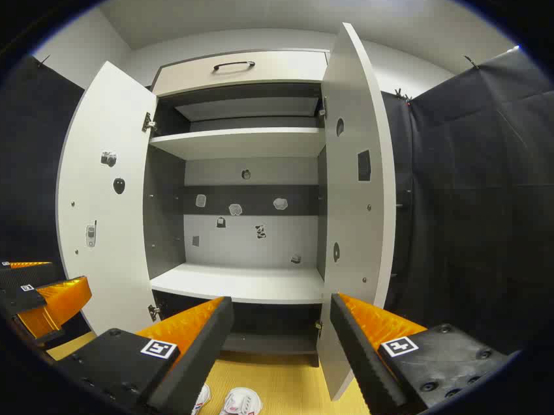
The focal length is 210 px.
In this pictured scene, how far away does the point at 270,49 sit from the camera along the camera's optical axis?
0.445m

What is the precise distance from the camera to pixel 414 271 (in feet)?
3.108

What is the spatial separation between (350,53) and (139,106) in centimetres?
48.1

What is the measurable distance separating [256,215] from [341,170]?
1.509ft

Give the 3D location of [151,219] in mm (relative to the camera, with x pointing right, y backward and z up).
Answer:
(-352, -511, -41)

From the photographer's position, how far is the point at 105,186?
0.319 m

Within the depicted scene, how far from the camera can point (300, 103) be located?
1.941ft

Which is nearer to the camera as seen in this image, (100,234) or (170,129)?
(100,234)

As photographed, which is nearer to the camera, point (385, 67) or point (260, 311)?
point (260, 311)

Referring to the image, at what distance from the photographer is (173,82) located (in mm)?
432

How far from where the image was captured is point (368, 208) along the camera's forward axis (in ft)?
0.745

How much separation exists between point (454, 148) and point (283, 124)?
822 mm

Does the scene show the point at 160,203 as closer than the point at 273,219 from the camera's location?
Yes

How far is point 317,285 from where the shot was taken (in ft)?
1.765

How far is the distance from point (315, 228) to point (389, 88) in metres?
1.182

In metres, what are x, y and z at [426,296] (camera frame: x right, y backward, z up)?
(0.787, -0.808, -0.537)

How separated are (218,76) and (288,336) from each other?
0.858m

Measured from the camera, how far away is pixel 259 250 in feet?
2.440

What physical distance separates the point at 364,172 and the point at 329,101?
0.264 metres

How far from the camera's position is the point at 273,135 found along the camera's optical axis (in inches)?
19.28

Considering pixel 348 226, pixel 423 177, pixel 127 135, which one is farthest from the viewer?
pixel 423 177

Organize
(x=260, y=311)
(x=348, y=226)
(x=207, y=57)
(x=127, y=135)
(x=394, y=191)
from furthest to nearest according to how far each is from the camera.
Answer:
(x=260, y=311) → (x=207, y=57) → (x=127, y=135) → (x=348, y=226) → (x=394, y=191)

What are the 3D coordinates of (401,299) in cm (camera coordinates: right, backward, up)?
(75.0, -99.3, -63.5)
